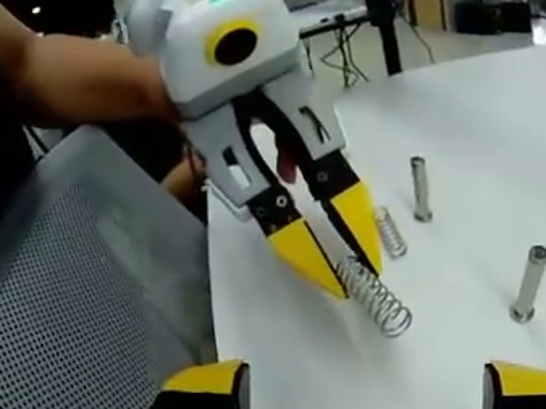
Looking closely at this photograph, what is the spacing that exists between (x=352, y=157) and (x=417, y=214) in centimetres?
14.2

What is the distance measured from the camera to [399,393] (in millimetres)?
162

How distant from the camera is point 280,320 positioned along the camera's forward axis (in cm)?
23.9

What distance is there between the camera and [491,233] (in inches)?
8.95

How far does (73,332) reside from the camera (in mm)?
199

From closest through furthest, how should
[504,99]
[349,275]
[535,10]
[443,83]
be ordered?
[349,275], [504,99], [443,83], [535,10]

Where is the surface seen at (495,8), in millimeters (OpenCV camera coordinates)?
(2868, -2819, 3441)

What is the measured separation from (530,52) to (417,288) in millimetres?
731

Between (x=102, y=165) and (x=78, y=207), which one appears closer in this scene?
(x=78, y=207)

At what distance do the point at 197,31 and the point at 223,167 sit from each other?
0.242 feet

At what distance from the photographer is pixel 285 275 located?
274 mm

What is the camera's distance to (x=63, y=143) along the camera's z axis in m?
0.26

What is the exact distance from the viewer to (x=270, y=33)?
0.507 feet

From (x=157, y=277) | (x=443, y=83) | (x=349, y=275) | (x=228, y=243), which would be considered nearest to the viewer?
(x=349, y=275)

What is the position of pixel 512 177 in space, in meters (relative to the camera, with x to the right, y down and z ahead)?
(0.226, -0.029, 0.268)

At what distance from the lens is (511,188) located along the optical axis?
0.26m

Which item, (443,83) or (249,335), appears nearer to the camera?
(249,335)

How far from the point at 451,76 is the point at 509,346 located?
53.4cm

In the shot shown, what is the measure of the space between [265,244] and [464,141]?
9.93 inches

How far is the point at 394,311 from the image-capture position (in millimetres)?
138

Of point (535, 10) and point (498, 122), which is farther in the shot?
point (535, 10)

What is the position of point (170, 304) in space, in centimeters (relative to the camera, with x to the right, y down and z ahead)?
(-9.6, 8.7, 29.1)

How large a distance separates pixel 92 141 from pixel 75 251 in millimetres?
112
